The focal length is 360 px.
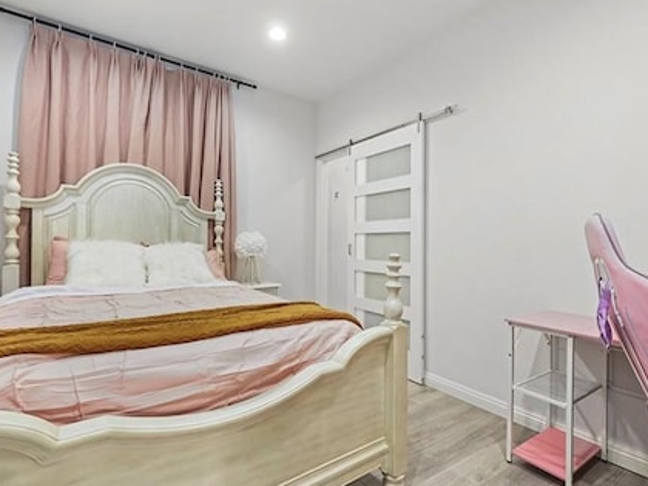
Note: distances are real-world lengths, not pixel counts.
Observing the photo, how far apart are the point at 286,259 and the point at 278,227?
36 cm

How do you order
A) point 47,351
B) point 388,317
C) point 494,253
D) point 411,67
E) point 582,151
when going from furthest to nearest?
point 411,67, point 494,253, point 582,151, point 388,317, point 47,351

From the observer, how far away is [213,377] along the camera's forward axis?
1158 millimetres

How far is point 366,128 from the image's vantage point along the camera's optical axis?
342 cm

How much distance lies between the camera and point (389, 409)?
158 cm

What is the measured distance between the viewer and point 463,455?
75.3 inches

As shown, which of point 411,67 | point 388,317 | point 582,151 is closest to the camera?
point 388,317

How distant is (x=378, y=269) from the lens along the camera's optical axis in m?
3.27

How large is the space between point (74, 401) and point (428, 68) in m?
2.99

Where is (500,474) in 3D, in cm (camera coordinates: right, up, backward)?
(83, -109, -177)

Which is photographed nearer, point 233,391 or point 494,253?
point 233,391

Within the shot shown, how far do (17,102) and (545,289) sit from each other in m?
3.79

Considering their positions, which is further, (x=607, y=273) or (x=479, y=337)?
(x=479, y=337)

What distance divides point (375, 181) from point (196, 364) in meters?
2.49

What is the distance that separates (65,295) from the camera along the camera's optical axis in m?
1.98

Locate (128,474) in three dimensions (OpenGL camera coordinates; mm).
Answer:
(-521, -613, -960)

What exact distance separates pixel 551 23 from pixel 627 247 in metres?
1.34

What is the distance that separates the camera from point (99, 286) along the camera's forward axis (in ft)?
7.58

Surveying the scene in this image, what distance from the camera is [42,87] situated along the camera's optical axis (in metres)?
2.55

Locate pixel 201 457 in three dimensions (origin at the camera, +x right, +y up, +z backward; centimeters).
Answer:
(-37, -64, -108)

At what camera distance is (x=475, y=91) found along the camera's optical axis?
2494 millimetres

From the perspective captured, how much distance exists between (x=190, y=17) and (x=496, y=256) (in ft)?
8.85

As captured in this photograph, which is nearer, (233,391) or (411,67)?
(233,391)
